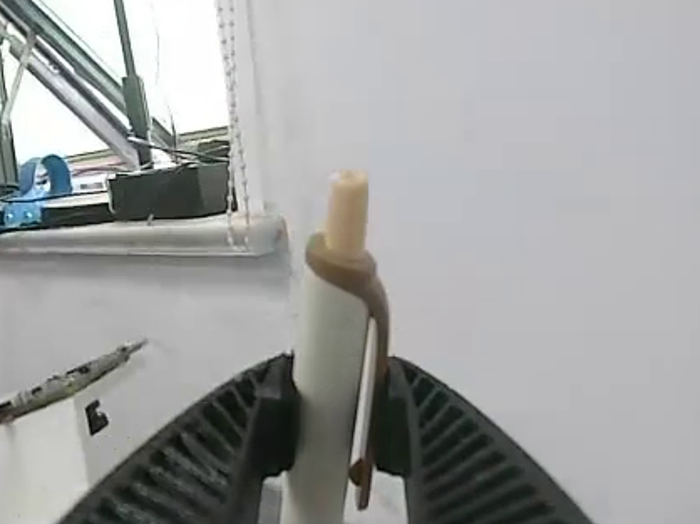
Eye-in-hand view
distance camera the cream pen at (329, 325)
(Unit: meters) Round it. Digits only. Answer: 0.12
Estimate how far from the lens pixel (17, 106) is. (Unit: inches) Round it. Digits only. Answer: 54
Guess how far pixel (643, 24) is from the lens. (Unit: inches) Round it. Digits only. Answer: 16
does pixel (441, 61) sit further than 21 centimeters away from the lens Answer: Yes.
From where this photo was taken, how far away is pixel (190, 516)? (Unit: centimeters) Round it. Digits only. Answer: 9
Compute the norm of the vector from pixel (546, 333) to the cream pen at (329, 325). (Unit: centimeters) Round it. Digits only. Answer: 40
